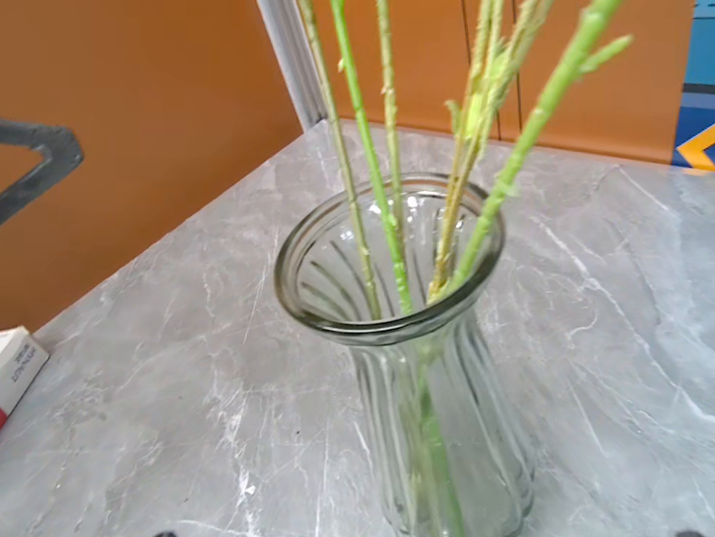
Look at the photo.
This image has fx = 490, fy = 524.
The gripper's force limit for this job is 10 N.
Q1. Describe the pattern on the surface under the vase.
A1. It has a grey marble-like pattern with pale veins.

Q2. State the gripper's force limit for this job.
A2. The gripper's force limit is 10 N.

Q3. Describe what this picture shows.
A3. A clear glass vase holding several green and yellowish stems stands on a grey marbled surface, with orange-brown panels behind it.

Q4. Less than 10in between the lens and the spot at (536, 207)?
A4. no

Q5. Camera-to-spot at (234, 94) range, in inches?
A5. roughly 32.7in

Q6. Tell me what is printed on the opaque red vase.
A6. The vase isn't opaque red; it is clear glass, and no print is visible on it.

Q7. The spot at (650, 474) further away than the vase seen at (424, 384)?
A7. yes

